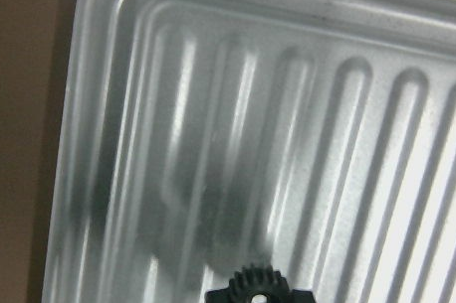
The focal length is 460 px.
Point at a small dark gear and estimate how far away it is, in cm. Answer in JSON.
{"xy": [259, 290], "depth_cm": 15.3}
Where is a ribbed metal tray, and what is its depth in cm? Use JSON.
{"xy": [321, 116], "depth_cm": 16.1}
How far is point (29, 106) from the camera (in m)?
0.154
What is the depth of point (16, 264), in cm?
16.6
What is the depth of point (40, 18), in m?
0.149
